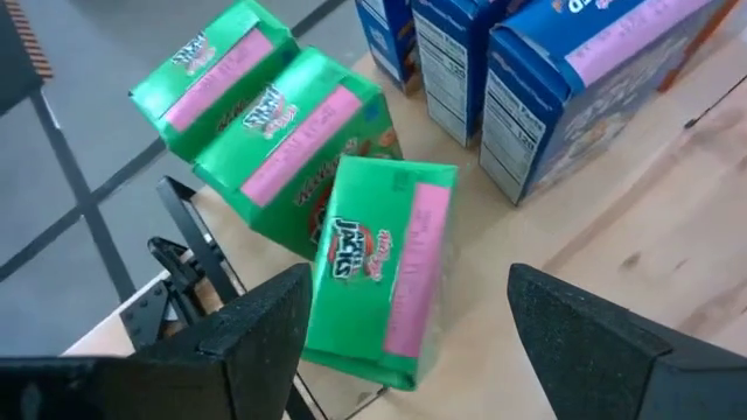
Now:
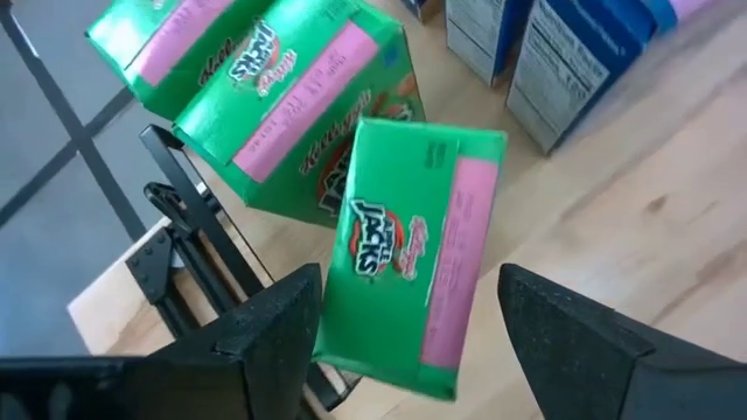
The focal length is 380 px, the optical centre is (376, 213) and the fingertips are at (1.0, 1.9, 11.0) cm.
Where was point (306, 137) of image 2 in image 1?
[301, 171]
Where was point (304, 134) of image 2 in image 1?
[300, 169]
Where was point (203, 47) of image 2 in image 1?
[222, 104]
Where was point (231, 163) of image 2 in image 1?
[239, 191]
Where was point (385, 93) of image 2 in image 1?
[369, 142]
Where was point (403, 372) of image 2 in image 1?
[367, 360]
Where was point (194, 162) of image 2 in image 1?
[201, 214]
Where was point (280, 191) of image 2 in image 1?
[278, 219]
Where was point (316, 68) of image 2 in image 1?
[312, 118]
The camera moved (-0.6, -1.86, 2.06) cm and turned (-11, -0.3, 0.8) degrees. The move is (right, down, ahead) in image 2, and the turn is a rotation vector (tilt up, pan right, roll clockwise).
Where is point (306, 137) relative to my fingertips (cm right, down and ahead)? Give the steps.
Same point in image 1: (301, 171)
Lens distortion: small
Without the rotation = (301, 171) rotated by (11, 0.3, -0.8) degrees = (299, 96)
Parallax in y = 96 - 137 = -41 px
Pixels from centre = 96 - 213 = -117 px
Depth = (focal length * move down - pixels from centre * move ahead) / parallax = (380 * (-1.86) - (-117) * 2.06) / (-41) = (-706.8 - (-241.02)) / (-41) = -465.78 / (-41) = 11.4 cm
Right of the camera = (x - centre x) * depth / focal length = (306 - 376) * 11.4 / 380 = -2.1 cm
Down from the camera = (y - centre y) * depth / focal length = (137 - 213) * 11.4 / 380 = -2.3 cm
Offset = (right, down, depth) - fingertips = (-2.1, -2.3, 11.4) - (1.0, 1.9, 11.0) = (-3.1, -4.2, 0.4) cm
Would closing now pinch that exact spot? no
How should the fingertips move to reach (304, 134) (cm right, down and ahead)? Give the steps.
Same point in image 1: (300, 169)
Lens distortion: small
Without the rotation = (300, 169) rotated by (11, 0.3, -0.8) degrees = (298, 94)
Parallax in y = 94 - 134 = -40 px
Pixels from centre = 94 - 213 = -119 px
Depth = (focal length * move down - pixels from centre * move ahead) / parallax = (380 * (-1.86) - (-119) * 2.06) / (-40) = (-706.8 - (-245.14)) / (-40) = -461.66 / (-40) = 11.5 cm
Right of the camera = (x - centre x) * depth / focal length = (304 - 376) * 11.5 / 380 = -2.2 cm
Down from the camera = (y - centre y) * depth / focal length = (134 - 213) * 11.5 / 380 = -2.4 cm
Offset = (right, down, depth) - fingertips = (-2.2, -2.4, 11.5) - (1.0, 1.9, 11.0) = (-3.2, -4.3, 0.5) cm
Would closing now pinch that exact spot? no
